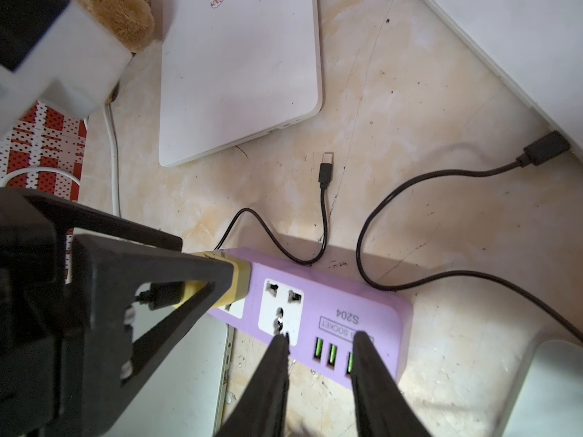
<question>At what distance from the camera does the surface at column 185, row 171 appear (millimetres)? A rough figure will do.</question>
<answer>297mm</answer>
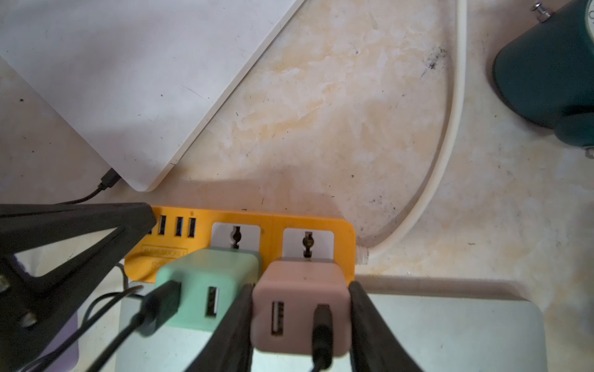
<question>At what distance from the camera does the surface at column 238, row 85 appear (millimetres)? A rough figure will do.</question>
<answer>186mm</answer>
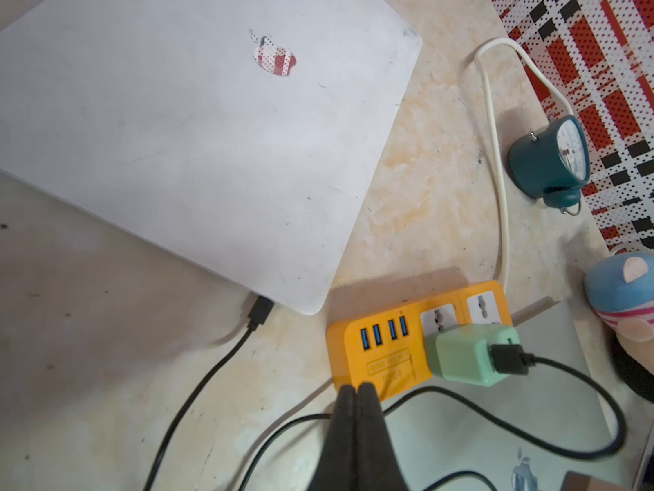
<question>At what distance from the camera does the surface at column 621, row 67 appear (millimetres)? A rough figure will do.</question>
<answer>360mm</answer>
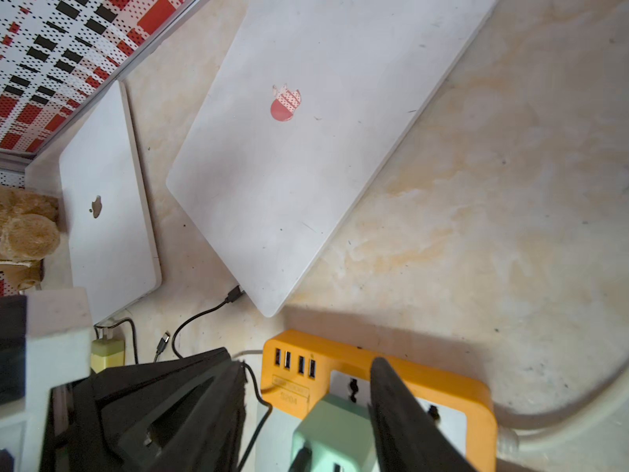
<question>At what distance from the camera does the surface at column 125, row 430 appear (millimetres)? A rough figure will do.</question>
<answer>140mm</answer>
